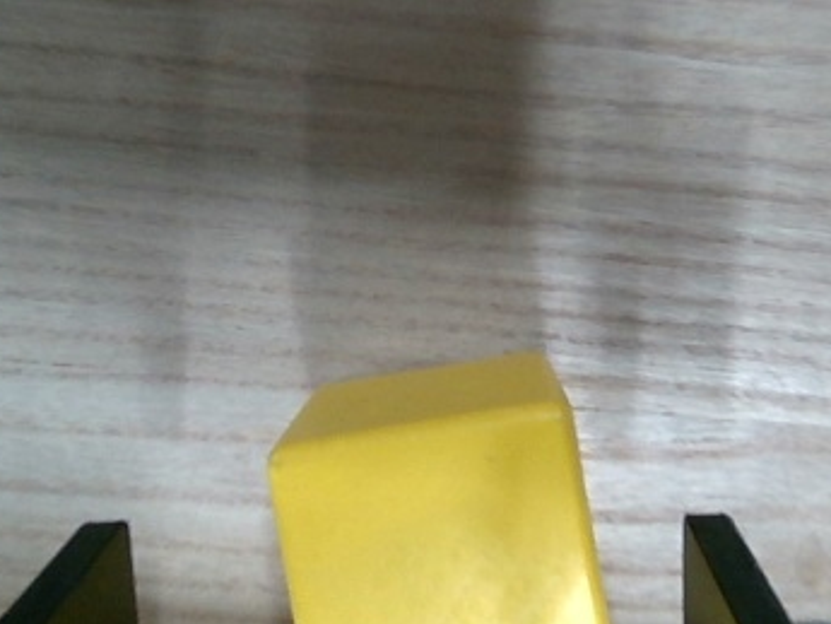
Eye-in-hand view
The scene depth at the block located at (449, 548) is 145mm.
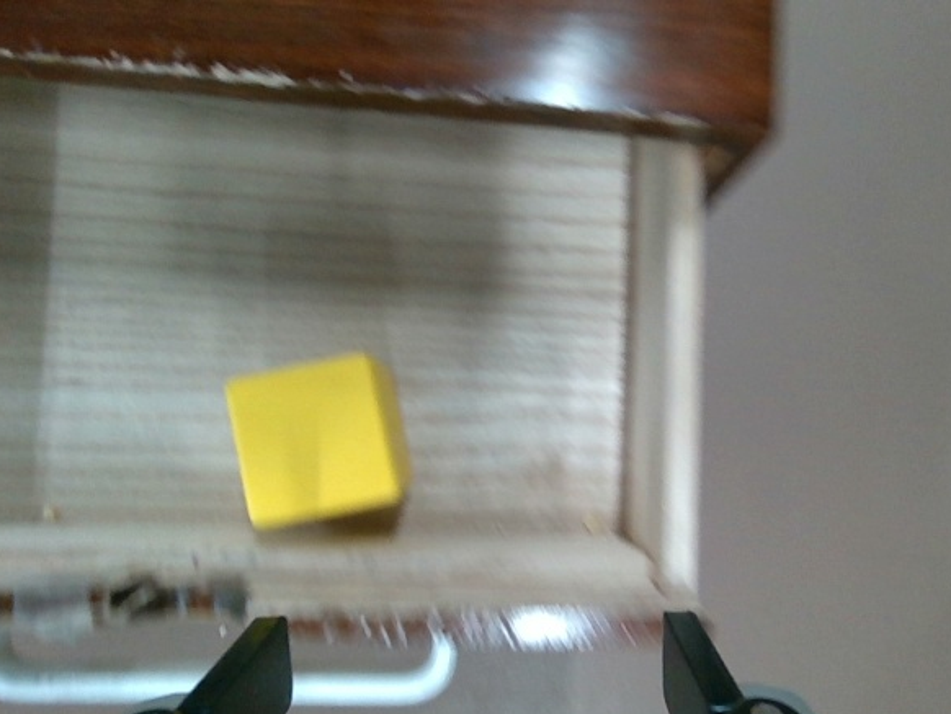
The scene depth at the white handle located at (370, 688) is 225mm.
